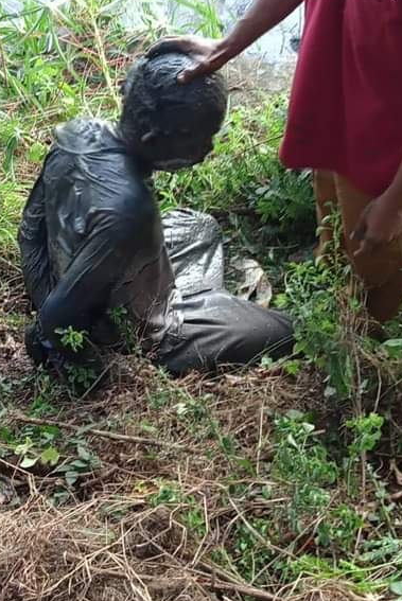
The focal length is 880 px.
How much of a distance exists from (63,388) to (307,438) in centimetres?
67

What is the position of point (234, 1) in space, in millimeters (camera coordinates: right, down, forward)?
(173, -1521, 4403)

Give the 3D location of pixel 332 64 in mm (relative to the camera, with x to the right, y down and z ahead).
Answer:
(317, -570, 2101)

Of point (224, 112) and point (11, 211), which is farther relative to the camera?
point (11, 211)

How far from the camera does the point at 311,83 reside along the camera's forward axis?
7.04 ft

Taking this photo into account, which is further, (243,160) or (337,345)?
(243,160)

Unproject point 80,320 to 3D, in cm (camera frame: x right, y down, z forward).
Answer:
(-30, 5, 220)

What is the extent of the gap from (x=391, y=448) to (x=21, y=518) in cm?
90

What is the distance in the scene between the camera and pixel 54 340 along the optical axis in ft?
7.34

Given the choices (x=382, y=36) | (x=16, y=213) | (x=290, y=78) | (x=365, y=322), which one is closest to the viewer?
(x=382, y=36)

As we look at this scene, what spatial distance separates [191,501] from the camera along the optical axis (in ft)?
6.44

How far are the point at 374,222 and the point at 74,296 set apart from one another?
749mm

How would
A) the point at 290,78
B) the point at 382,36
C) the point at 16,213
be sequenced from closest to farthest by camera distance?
the point at 382,36 → the point at 16,213 → the point at 290,78

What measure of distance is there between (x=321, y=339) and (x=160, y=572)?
701mm

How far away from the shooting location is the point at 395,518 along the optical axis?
79.5 inches

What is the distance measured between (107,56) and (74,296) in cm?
184

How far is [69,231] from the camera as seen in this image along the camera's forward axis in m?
2.15

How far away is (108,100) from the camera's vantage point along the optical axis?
3364 mm

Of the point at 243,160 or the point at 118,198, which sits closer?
the point at 118,198

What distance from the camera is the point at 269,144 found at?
3069mm

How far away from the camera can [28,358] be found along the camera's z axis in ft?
8.29

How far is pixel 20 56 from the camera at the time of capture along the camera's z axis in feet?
11.9

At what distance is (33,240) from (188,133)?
0.62 meters
